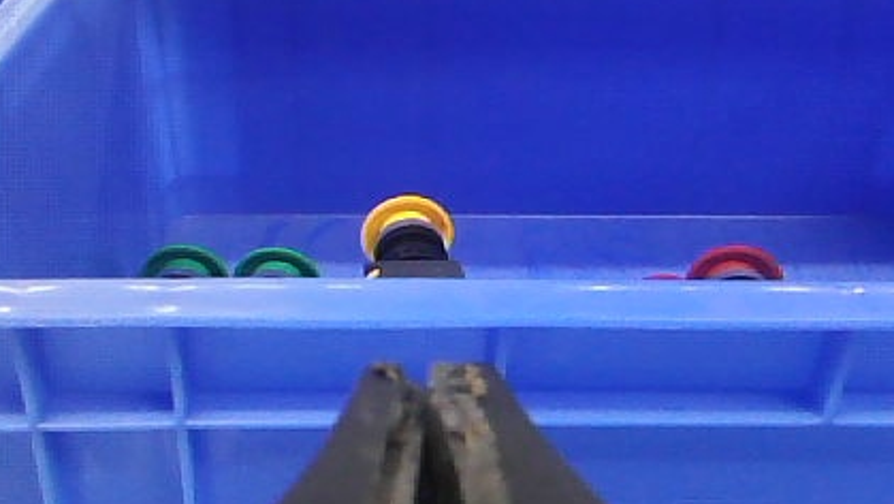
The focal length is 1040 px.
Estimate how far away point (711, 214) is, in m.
0.551
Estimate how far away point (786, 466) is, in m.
0.227
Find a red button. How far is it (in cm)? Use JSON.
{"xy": [735, 265], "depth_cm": 41.8}
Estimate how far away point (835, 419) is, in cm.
21.7
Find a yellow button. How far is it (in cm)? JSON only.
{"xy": [410, 225], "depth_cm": 42.4}
